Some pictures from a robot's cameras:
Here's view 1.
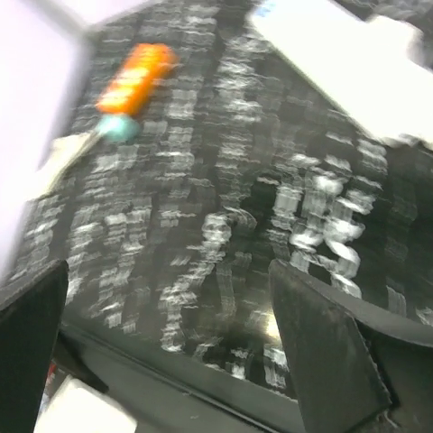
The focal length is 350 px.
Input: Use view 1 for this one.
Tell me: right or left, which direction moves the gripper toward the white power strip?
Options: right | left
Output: right
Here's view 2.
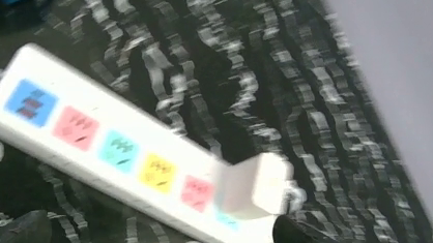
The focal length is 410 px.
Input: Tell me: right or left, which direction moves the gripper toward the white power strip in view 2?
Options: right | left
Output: left
